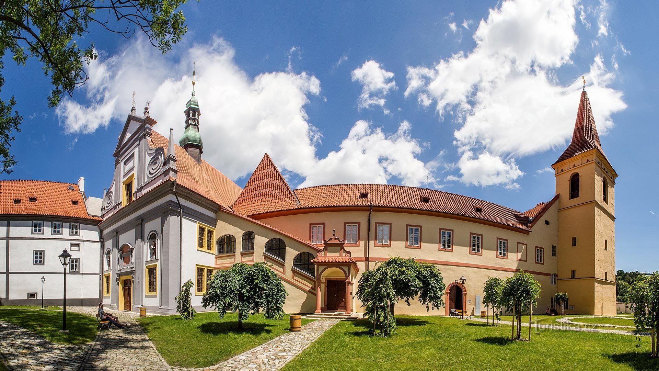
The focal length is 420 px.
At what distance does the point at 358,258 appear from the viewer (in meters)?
28.4

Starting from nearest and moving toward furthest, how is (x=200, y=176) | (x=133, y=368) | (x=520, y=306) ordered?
1. (x=133, y=368)
2. (x=520, y=306)
3. (x=200, y=176)

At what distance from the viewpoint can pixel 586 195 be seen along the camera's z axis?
117 ft

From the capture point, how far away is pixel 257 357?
554 inches

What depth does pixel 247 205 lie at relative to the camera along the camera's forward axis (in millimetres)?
31422

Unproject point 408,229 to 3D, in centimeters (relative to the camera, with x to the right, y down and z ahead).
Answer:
(557, 309, 2928)

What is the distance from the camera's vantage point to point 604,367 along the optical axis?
1242 centimetres

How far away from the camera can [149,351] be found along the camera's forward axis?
1441cm

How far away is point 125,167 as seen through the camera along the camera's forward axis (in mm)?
30922

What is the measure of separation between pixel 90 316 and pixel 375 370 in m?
17.1

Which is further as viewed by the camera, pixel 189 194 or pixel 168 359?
pixel 189 194

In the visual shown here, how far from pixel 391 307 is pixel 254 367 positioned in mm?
9071

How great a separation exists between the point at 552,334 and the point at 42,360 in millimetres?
18851

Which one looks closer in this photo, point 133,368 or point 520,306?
point 133,368

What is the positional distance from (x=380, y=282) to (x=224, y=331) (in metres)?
6.95

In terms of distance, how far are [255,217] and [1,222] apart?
2156cm

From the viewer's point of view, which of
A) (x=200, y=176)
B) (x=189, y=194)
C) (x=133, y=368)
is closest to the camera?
(x=133, y=368)

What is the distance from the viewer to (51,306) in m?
32.7

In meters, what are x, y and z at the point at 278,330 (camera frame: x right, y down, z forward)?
(-2.25, 6.36, 18.31)

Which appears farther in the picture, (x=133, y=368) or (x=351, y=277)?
(x=351, y=277)

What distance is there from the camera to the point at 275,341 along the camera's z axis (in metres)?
16.3

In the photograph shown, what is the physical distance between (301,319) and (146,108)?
1856cm

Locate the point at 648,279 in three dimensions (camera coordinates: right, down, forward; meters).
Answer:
(10.05, 2.96, 13.17)
